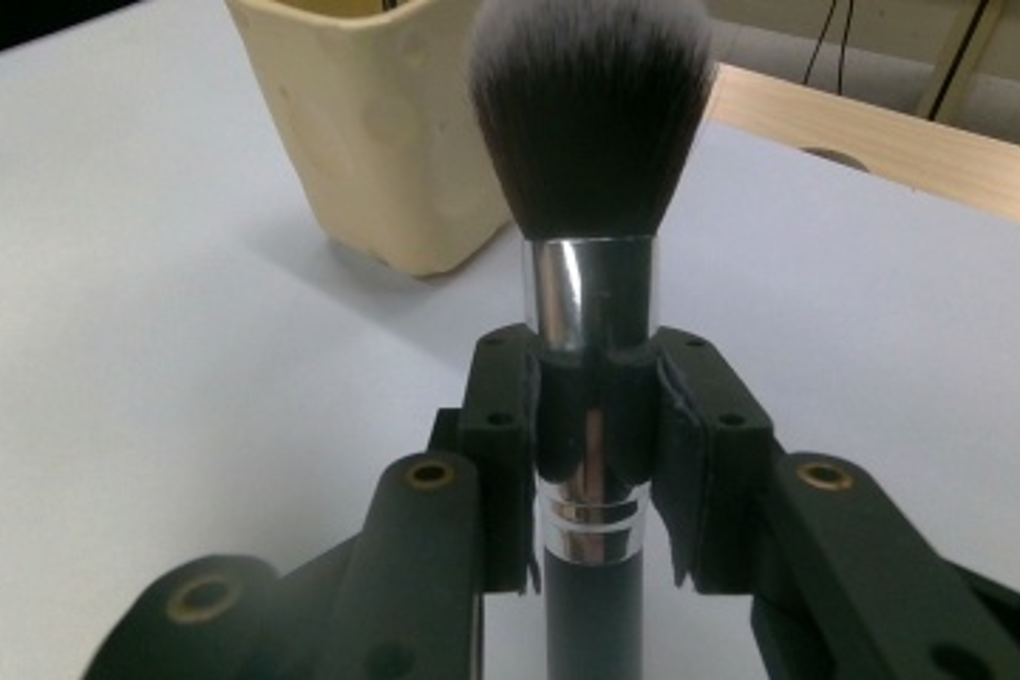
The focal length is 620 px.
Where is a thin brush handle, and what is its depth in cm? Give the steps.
Location: (596, 593)
Opposite edges: (548, 616), (641, 616)
Span in pixels = 641 − 548 = 93 px
Actual span ≈ 1.4 cm
Depth = focal length × actual span / span in pixels = 620 × 1.4 / 93 = 9.3 cm
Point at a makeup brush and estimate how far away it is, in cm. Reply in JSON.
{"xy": [590, 69], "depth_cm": 6.2}
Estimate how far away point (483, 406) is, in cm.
7.8
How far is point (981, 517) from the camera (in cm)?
18.0
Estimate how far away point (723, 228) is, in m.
0.273
